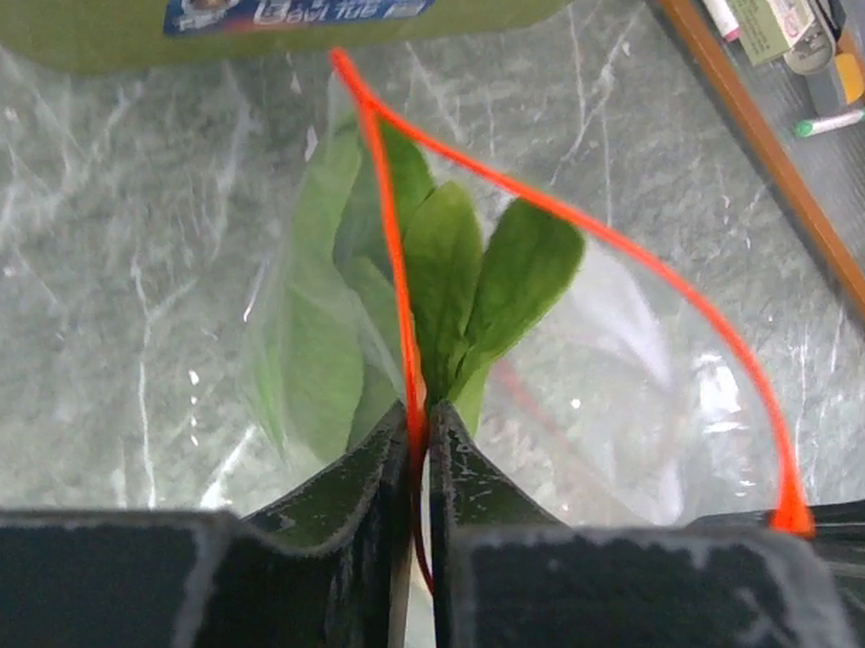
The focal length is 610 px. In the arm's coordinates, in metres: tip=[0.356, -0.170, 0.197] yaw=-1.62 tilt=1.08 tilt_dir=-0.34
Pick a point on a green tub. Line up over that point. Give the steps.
Green tub: at (81, 31)
Where the gripper would land: (269, 407)
Offset right in the image: about -0.089 m
Offset up in the image: about 0.141 m
Image right, in the arm's axes = (cos(yaw), sin(yaw)) = (cos(-1.62), sin(-1.62)) = (-0.049, -0.999)
Image up, in the arm's axes = (-sin(yaw), cos(yaw)) = (0.999, -0.049)
Move = offset right * image right + offset up * image up = -0.089 * (-0.049, -0.999) + 0.141 * (0.999, -0.049) = (0.145, 0.082) m
Target = tip + move = (0.356, -0.170) + (0.145, 0.082) = (0.501, -0.088) m
Distance to move = sqrt(0.145^2 + 0.082^2) = 0.167 m
Lined up before the move (within 0.02 m)? 0.167 >= 0.02, so no
